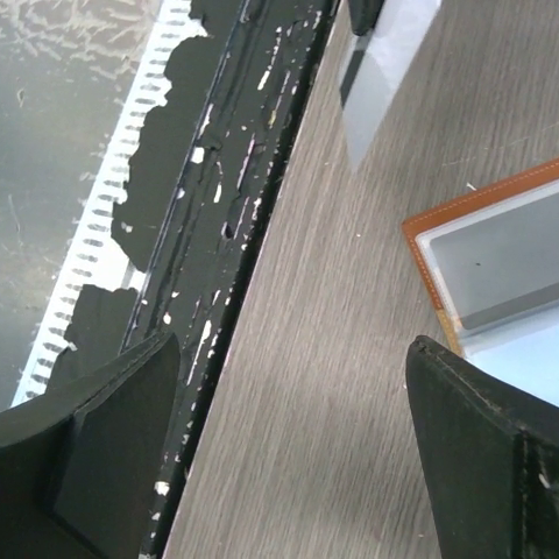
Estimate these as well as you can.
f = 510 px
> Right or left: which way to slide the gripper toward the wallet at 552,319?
right
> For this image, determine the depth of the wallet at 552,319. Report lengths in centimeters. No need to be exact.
26
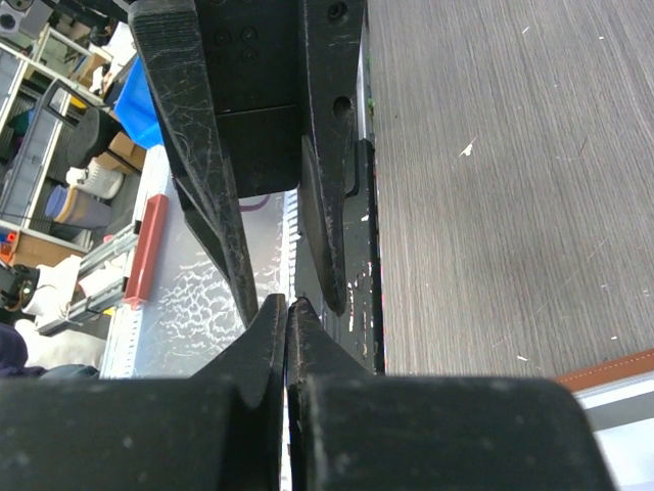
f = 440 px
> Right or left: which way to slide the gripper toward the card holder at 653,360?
right
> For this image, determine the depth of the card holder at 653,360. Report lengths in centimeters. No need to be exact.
25
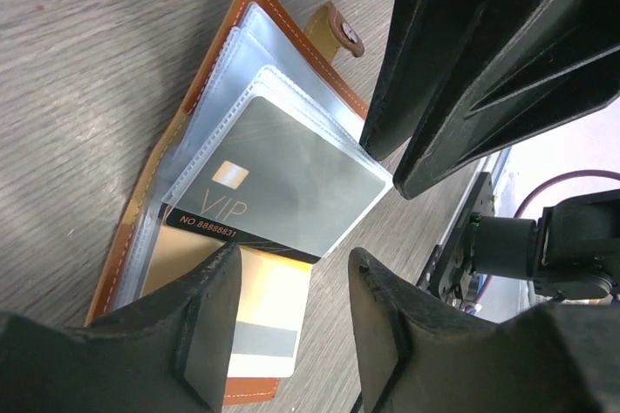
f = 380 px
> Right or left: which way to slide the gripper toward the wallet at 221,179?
left
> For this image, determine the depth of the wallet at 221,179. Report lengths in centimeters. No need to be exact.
13
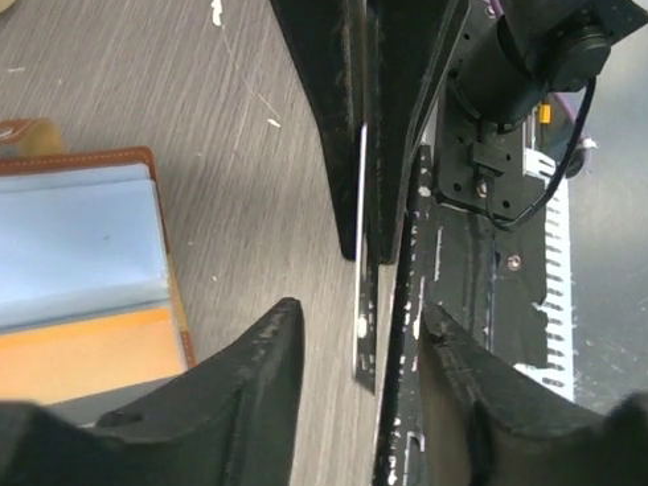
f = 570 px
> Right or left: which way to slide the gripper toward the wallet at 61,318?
left
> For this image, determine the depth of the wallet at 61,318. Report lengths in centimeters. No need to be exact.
27
